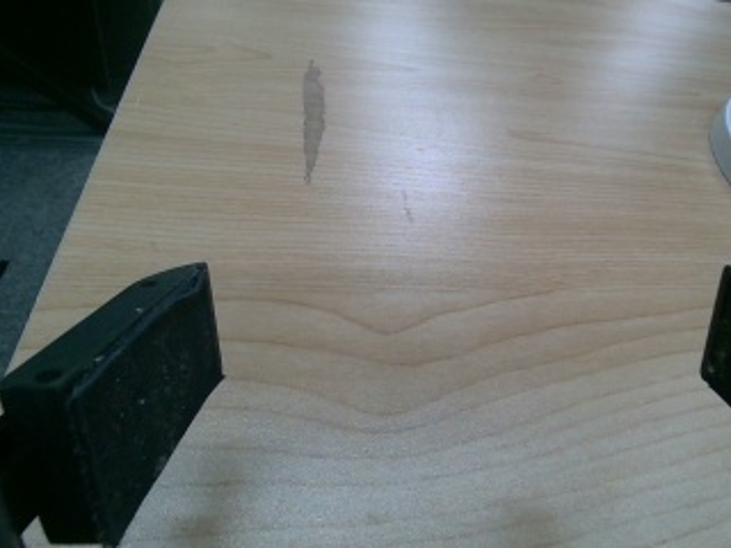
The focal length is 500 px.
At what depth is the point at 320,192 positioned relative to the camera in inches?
7.09

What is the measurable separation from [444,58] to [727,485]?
0.753 ft

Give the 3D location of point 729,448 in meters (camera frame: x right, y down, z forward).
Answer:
(0.100, 0.048, 0.126)

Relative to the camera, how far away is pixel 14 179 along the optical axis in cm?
118.7

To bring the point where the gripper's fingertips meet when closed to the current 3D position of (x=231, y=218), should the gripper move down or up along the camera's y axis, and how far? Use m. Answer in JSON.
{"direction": "up", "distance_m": 0.020}

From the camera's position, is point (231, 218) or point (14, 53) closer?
point (231, 218)

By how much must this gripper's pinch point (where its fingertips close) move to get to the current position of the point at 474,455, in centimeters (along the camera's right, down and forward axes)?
(0.7, 4.3, 1.0)

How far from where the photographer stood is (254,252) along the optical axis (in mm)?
158

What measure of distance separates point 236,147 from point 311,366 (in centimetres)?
10.0

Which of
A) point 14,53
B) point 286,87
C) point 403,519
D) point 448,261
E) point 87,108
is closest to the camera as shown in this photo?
point 403,519

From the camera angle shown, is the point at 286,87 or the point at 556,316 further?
the point at 286,87

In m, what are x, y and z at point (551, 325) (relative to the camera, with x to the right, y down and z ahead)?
(0.058, 0.016, 0.150)

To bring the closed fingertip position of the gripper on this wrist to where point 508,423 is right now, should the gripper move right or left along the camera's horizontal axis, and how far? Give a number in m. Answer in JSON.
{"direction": "right", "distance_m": 0.018}

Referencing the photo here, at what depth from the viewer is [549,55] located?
0.284 m

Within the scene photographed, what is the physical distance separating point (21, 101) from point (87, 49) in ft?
0.908

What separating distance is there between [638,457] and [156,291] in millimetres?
121

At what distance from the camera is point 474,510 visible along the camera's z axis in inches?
4.39

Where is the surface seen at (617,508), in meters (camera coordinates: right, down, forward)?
(0.061, 0.057, 0.114)

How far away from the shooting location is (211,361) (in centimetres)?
8.9

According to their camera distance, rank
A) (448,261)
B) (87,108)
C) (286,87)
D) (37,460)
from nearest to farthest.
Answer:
(37,460), (448,261), (286,87), (87,108)

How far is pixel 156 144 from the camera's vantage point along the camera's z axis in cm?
18.8

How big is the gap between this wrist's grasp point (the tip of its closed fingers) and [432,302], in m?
0.042

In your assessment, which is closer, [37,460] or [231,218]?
[37,460]

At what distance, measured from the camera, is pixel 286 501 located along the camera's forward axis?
0.110 meters

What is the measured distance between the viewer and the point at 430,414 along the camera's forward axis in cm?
12.7

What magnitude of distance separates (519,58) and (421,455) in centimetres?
24.1

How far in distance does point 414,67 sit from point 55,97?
126.4 centimetres
